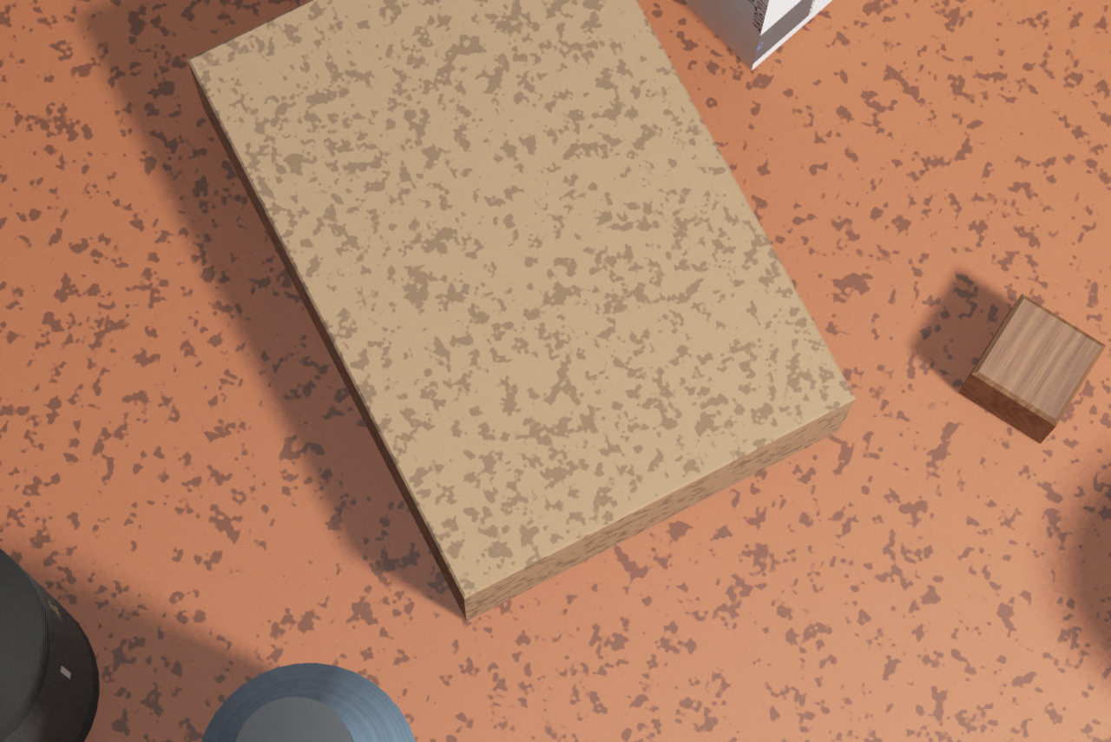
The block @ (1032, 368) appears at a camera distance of 893 mm.
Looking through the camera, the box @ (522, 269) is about 877 mm away.
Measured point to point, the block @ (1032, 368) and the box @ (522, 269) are 159 mm apart.
